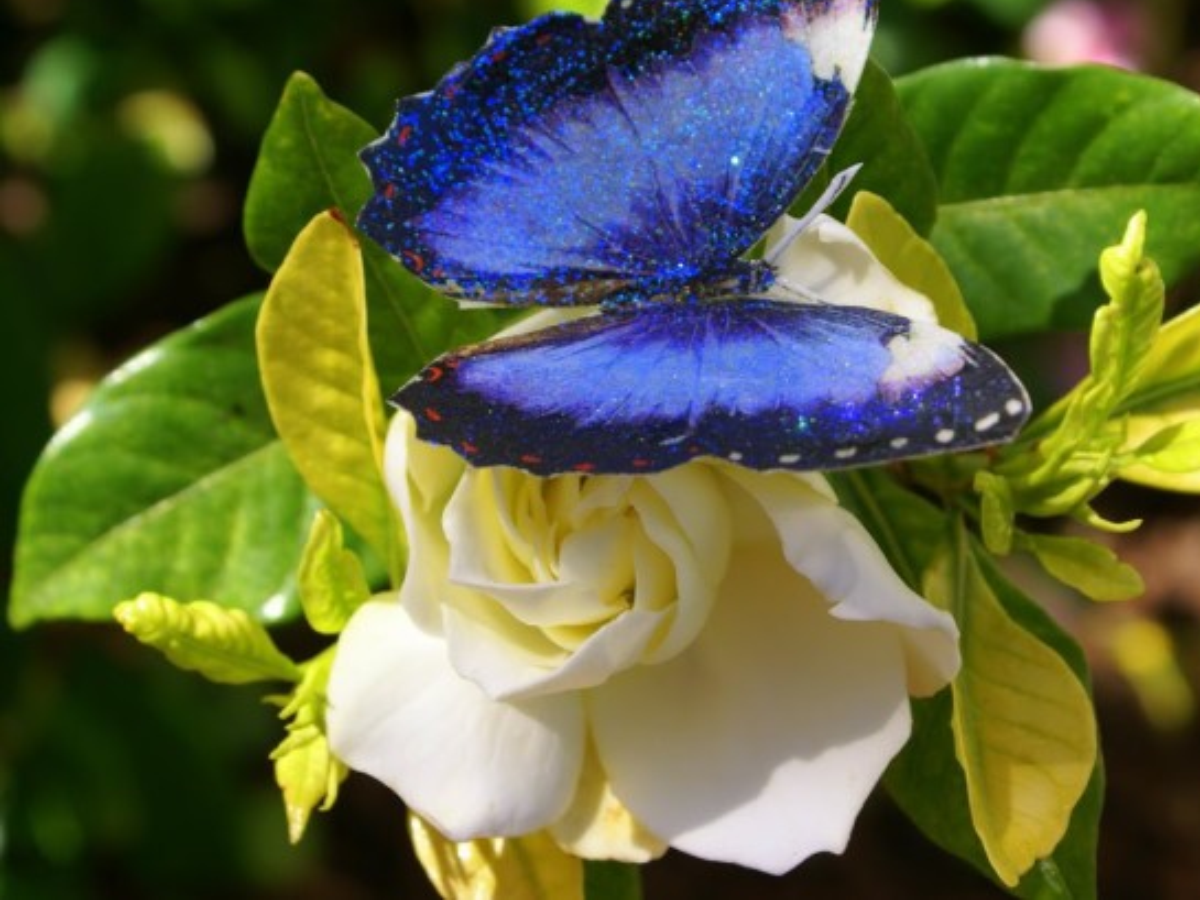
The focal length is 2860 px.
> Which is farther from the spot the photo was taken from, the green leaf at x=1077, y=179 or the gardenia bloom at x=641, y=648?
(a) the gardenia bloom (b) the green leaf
b
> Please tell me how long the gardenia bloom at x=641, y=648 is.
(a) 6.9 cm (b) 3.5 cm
a
